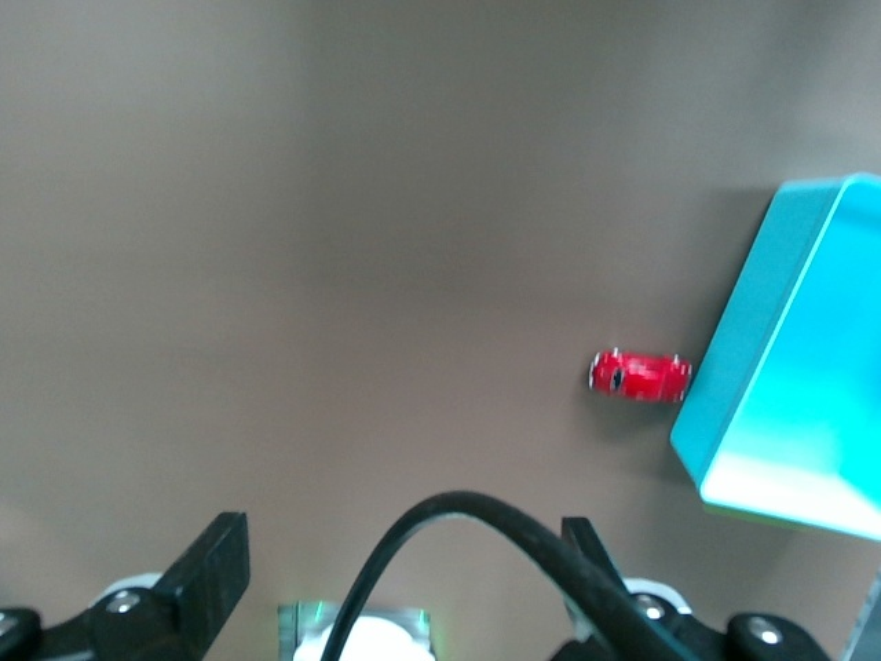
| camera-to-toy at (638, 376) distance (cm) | 47.7 |
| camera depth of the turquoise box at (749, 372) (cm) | 41.3 |
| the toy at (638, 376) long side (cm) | 8.8 |
